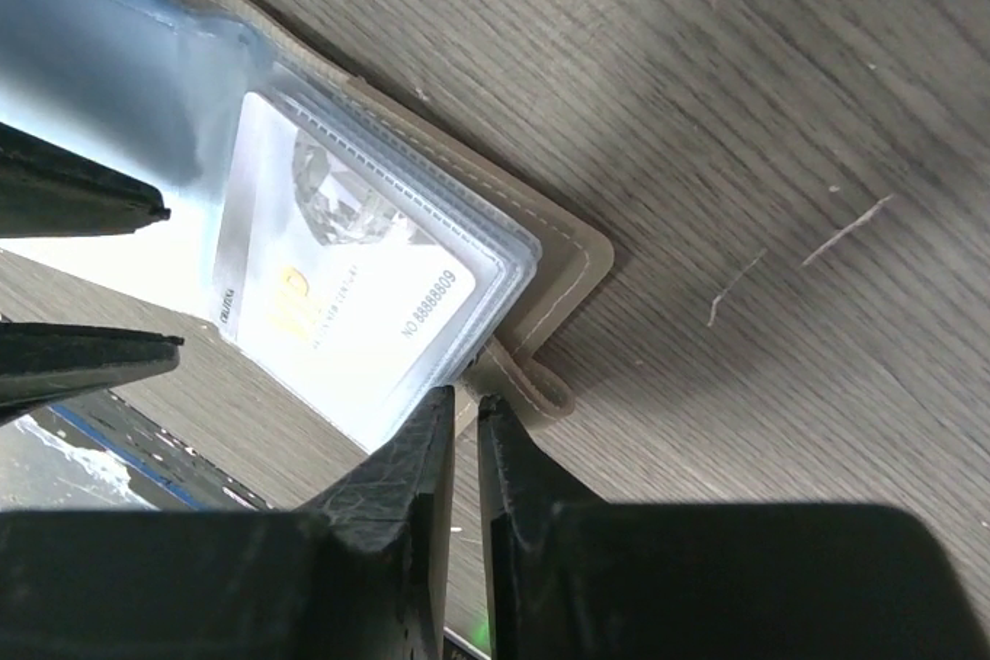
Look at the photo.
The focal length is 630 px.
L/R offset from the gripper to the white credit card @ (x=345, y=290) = 2.5 cm to the left
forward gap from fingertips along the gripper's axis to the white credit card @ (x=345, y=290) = 1.2 cm
